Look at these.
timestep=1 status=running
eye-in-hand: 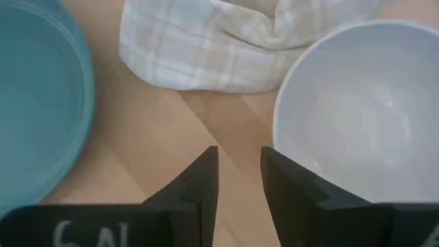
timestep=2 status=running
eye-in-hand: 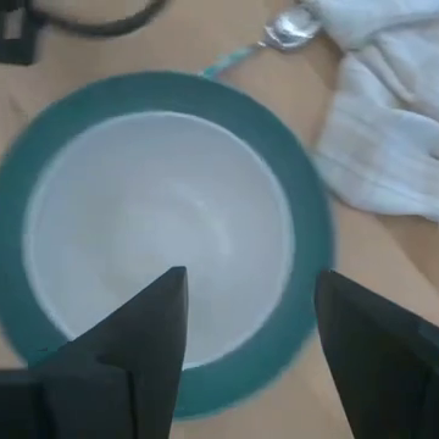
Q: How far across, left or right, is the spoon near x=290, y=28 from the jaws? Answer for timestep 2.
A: 5.2 centimeters right
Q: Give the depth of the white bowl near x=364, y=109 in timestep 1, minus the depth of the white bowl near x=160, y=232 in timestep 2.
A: -5.8 centimeters
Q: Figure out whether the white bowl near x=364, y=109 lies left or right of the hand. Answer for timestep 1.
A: right
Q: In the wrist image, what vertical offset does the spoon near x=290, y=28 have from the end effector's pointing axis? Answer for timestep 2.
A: 9.1 centimeters up
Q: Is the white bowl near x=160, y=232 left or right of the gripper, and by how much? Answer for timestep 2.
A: 5.4 centimeters left
